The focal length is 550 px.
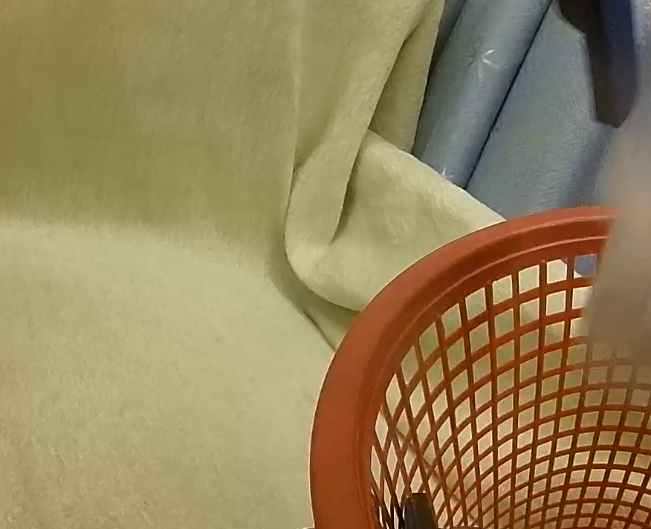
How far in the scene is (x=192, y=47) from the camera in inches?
14.01

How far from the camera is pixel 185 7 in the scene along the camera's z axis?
0.337m

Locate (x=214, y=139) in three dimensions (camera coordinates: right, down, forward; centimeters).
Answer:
(-8.2, -9.2, 39.5)

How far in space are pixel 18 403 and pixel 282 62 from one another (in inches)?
11.20

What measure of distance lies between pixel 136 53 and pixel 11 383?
22.2cm

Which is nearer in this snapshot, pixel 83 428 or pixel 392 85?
pixel 83 428

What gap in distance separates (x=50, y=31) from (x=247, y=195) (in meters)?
0.201

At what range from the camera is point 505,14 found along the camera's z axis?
17.31 inches

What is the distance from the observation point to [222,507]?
0.256 meters

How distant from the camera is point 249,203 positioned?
0.426m

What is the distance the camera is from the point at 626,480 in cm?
16.2

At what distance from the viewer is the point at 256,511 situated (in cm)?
26.2

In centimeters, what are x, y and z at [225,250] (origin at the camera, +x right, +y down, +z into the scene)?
(-7.7, -1.3, 42.8)

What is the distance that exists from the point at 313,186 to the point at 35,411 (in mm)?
259

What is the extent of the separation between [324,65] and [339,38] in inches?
0.93

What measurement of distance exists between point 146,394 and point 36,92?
214 millimetres

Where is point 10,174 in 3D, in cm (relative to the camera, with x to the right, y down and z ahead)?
(-22.2, -7.0, 33.7)

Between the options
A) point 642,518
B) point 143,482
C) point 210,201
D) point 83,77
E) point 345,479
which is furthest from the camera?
point 210,201

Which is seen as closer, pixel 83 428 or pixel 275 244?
pixel 83 428

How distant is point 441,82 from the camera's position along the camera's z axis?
18.28 inches

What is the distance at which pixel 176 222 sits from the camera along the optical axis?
1.356 ft

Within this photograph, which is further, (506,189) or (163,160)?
(506,189)

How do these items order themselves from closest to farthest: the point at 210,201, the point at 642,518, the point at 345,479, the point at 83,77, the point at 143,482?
1. the point at 345,479
2. the point at 642,518
3. the point at 143,482
4. the point at 83,77
5. the point at 210,201
